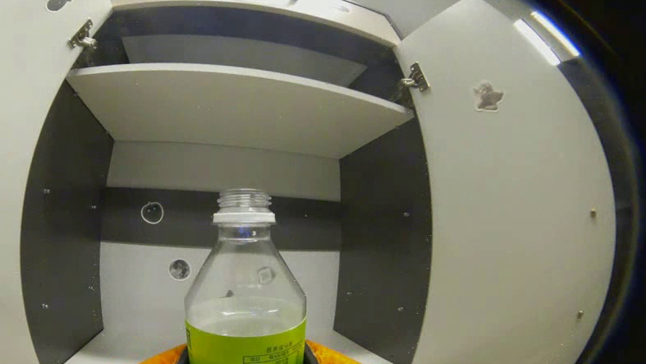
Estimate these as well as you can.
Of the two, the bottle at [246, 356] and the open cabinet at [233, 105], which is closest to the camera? The bottle.
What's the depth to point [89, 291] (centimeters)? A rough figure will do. 27 centimeters.
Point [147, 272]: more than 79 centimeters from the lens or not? No.
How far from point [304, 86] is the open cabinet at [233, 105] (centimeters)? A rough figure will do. 11 centimeters.
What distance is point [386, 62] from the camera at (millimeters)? 450 millimeters.
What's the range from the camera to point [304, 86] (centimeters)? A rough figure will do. 33 centimeters.
